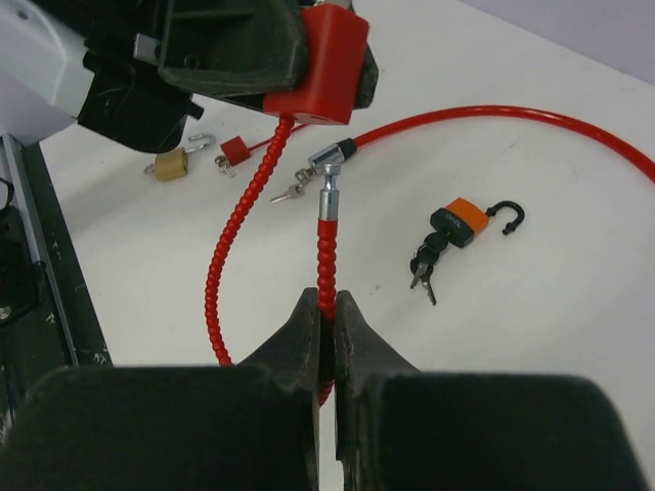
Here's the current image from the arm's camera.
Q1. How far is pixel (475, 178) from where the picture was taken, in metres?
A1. 0.458 metres

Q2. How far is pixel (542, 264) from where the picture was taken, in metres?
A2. 0.387 metres

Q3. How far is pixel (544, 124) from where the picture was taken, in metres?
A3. 0.484 metres

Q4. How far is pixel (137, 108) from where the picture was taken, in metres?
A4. 0.250 metres

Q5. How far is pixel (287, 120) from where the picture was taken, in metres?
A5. 0.133 metres

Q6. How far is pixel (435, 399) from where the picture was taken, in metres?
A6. 0.033 metres

